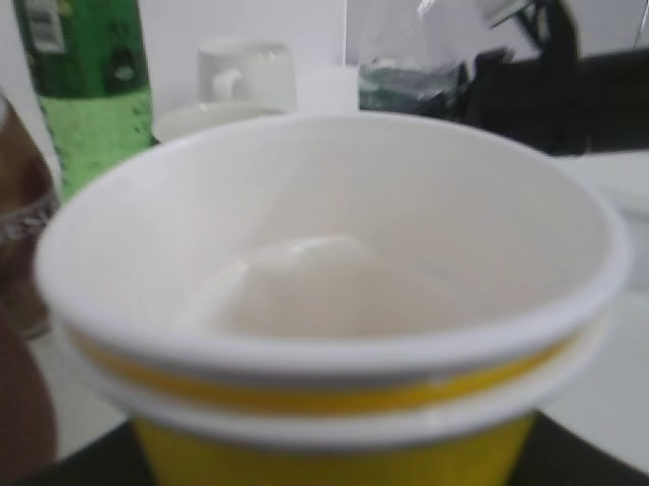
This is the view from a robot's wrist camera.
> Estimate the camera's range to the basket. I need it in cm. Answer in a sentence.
I can't tell, because I don't see any basket.
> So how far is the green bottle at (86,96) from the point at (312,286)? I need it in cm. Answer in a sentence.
distance from the green bottle at (86,96) to the point at (312,286) is roughly 21.3 cm
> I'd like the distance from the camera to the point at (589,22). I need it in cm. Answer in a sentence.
The point at (589,22) lies at roughly 59.1 cm from the camera.
